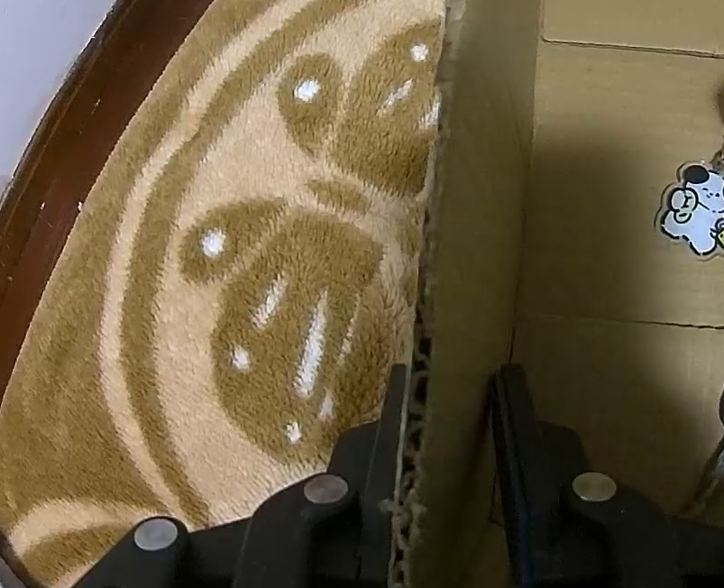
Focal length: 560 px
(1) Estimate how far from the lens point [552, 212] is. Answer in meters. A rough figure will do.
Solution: 0.17 meters
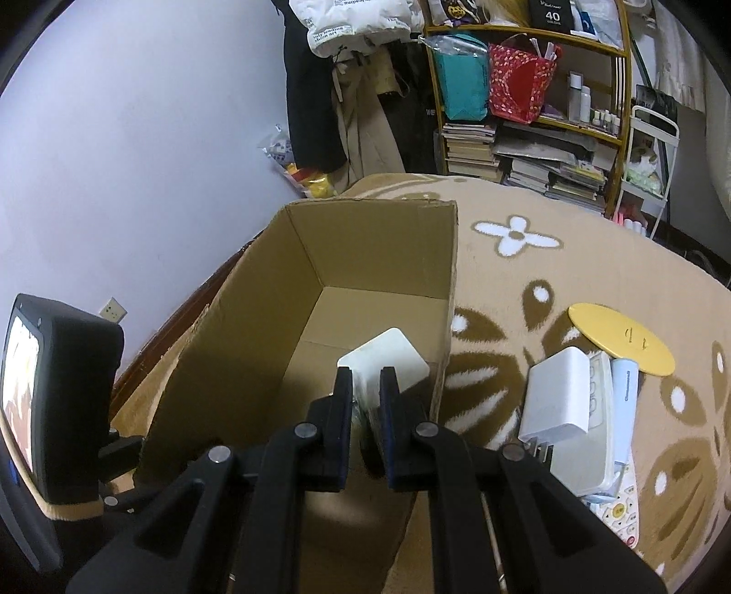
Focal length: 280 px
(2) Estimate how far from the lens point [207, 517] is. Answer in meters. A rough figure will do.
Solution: 0.04 meters
